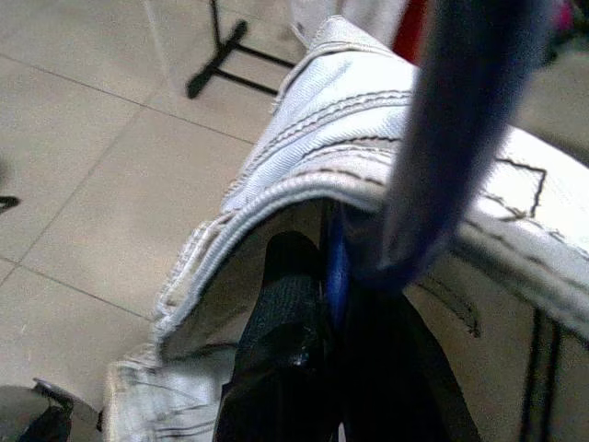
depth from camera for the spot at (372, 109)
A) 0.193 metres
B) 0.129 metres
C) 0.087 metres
C

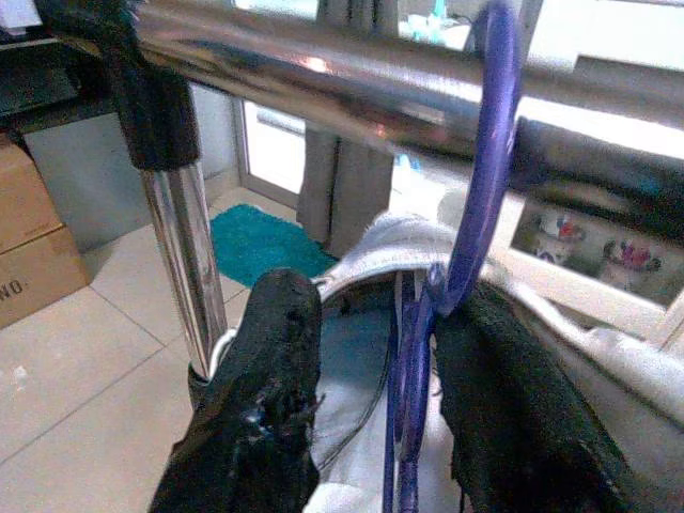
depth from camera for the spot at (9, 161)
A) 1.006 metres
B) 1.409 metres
A

